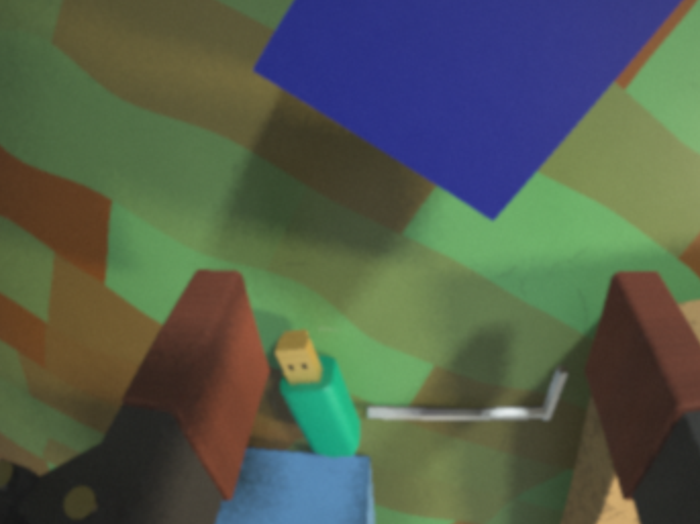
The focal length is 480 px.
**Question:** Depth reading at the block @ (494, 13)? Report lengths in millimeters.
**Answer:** 45 millimeters.

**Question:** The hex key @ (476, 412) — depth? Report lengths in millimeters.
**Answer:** 132 millimeters.

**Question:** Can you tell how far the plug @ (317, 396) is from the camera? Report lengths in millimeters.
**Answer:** 118 millimeters.

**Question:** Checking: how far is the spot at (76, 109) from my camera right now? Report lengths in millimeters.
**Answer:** 95 millimeters.

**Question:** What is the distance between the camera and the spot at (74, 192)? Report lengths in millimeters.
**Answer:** 107 millimeters.

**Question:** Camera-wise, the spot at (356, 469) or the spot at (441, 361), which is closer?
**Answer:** The spot at (441, 361).

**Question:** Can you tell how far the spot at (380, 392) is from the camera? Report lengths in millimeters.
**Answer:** 134 millimeters.

